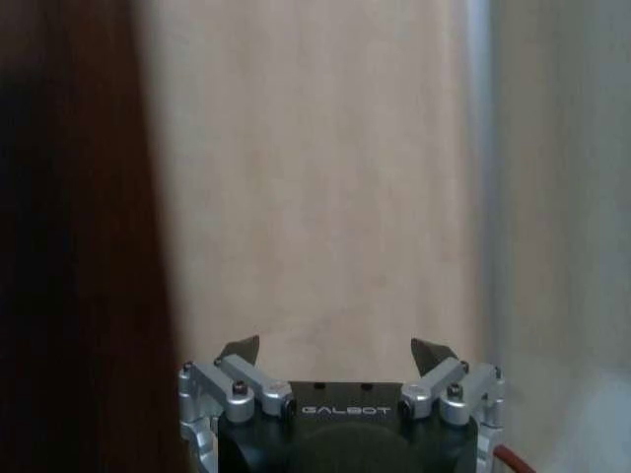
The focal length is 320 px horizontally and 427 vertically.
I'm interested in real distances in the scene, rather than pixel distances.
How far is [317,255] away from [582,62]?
470 millimetres

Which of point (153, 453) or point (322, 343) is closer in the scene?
point (153, 453)

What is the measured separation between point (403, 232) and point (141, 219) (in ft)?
1.100

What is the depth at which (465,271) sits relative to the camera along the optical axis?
560mm

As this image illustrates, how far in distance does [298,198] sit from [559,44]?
0.467 metres

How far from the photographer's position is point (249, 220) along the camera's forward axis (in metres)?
0.329

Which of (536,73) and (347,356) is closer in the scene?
(347,356)

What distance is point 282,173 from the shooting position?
350 mm

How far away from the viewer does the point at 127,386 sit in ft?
0.872

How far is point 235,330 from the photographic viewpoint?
1.051 ft

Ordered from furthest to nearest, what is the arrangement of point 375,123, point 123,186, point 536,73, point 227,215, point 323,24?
1. point 536,73
2. point 375,123
3. point 323,24
4. point 227,215
5. point 123,186

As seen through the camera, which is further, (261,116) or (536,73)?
(536,73)

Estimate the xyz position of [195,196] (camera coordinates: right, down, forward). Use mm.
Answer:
(-115, -30, 298)

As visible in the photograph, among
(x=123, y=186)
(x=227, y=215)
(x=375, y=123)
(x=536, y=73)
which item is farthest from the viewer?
(x=536, y=73)

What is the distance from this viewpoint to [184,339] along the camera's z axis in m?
0.290

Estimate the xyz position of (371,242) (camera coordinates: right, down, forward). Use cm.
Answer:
(6.8, 0.3, 42.7)

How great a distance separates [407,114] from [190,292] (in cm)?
34.9

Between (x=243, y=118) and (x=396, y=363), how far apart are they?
1.056ft

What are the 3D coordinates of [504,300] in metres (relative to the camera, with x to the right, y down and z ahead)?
(0.324, 0.080, 0.561)

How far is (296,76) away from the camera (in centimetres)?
35.9

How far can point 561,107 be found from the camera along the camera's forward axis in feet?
1.683

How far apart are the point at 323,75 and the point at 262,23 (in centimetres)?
8.2

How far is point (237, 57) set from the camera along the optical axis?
1.047ft
